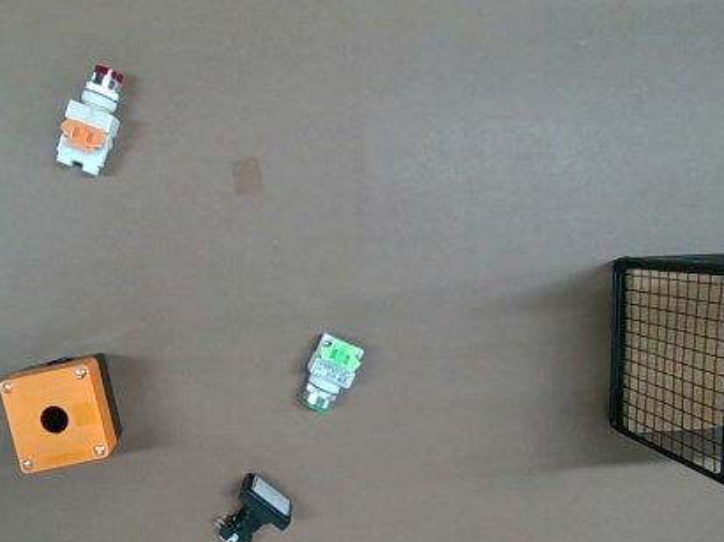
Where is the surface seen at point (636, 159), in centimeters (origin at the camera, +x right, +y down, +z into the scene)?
(23.9, -9.6, 64.2)

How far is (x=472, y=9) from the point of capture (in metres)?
0.610

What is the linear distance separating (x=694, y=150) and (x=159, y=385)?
0.516 metres

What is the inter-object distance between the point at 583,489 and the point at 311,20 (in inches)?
19.17

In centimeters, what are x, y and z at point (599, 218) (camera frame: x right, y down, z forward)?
(20.8, -4.5, 63.8)

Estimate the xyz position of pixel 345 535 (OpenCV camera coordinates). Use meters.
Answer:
(-0.015, 0.243, 0.612)

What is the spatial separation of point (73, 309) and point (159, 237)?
0.097 m

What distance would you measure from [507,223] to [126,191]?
1.086 feet

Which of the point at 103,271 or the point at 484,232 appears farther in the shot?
the point at 484,232

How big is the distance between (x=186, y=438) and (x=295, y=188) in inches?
9.42

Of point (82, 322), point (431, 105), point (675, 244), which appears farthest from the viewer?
point (675, 244)

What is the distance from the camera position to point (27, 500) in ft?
1.842

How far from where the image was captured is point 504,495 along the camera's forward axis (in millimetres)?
636

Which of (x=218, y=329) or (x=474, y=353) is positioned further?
(x=474, y=353)

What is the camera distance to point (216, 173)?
1.900 ft

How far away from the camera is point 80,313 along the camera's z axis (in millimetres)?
564

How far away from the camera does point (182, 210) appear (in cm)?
57.5

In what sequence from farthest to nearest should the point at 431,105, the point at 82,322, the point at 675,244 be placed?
the point at 675,244 > the point at 431,105 > the point at 82,322

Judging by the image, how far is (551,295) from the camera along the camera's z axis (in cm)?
63.4

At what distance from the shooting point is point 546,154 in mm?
627

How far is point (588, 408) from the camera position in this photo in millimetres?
646

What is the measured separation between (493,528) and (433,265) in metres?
0.253

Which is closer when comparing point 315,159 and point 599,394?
point 315,159
